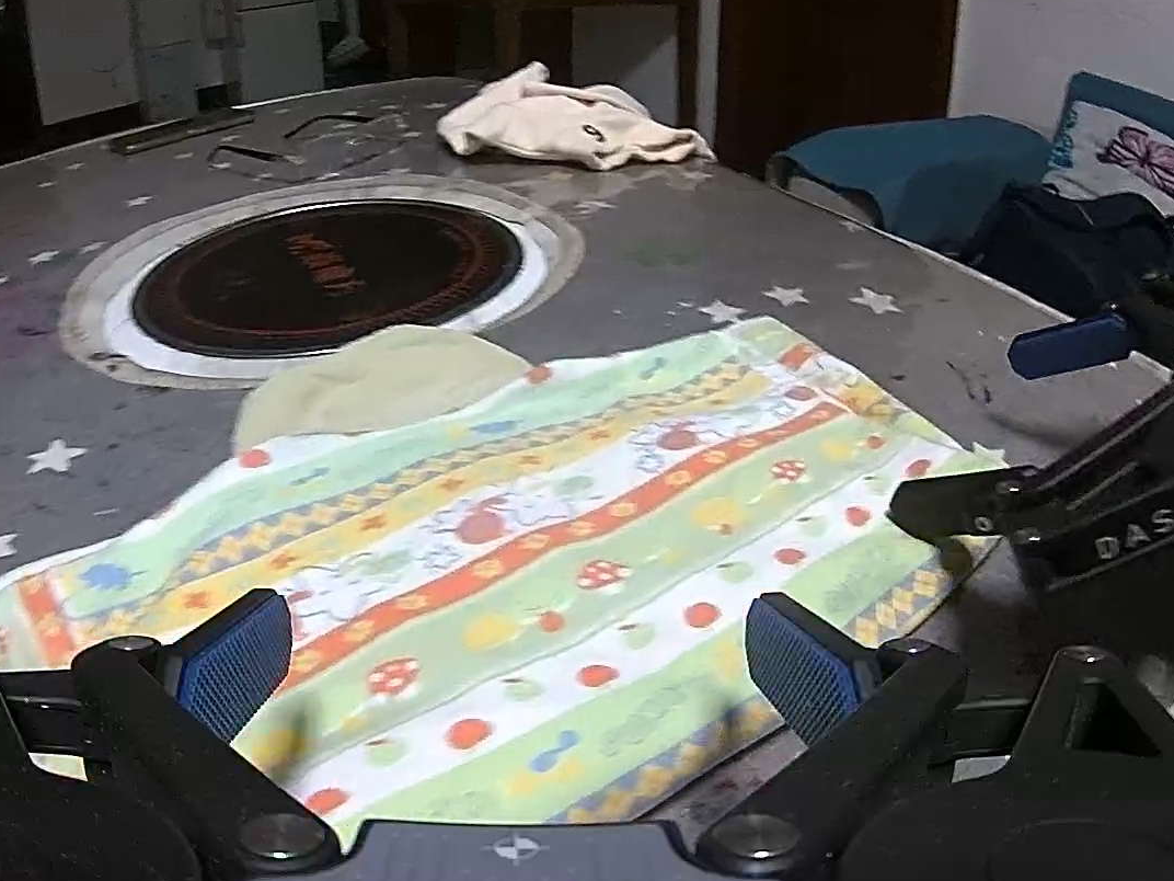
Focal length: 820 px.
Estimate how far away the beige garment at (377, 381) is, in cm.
32.7
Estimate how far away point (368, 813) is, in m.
0.153
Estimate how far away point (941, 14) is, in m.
1.704
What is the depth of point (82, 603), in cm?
20.5
